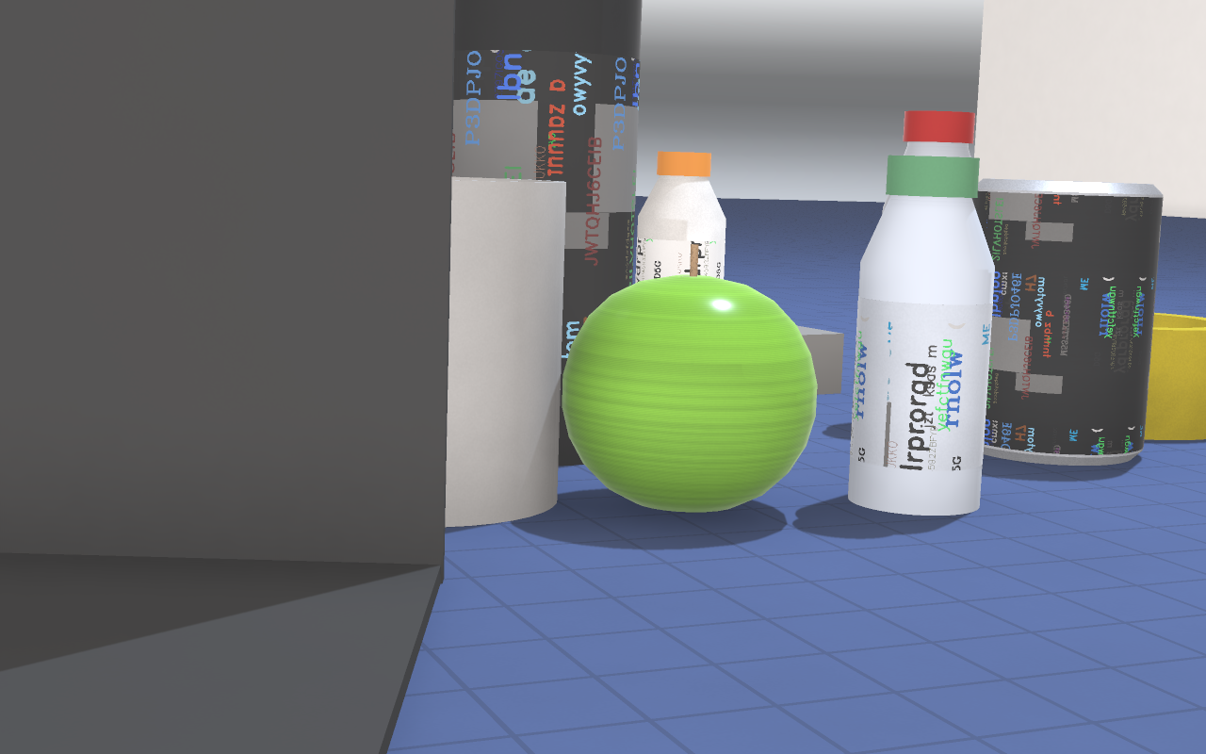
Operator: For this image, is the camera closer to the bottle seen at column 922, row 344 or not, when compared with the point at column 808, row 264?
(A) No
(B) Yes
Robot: B
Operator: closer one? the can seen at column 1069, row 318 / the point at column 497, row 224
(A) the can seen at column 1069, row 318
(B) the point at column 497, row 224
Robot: B
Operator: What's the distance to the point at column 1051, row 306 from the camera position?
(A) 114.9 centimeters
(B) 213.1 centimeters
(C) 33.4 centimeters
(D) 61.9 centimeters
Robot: D
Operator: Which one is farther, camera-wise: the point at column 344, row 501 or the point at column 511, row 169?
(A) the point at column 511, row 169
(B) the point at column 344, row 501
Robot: A
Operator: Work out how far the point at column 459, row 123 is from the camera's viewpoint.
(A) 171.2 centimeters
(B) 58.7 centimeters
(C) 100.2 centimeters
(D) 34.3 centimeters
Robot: B
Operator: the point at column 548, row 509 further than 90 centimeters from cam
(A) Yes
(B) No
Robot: B
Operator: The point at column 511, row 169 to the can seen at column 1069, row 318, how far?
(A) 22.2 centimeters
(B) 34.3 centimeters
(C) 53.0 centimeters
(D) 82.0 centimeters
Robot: A
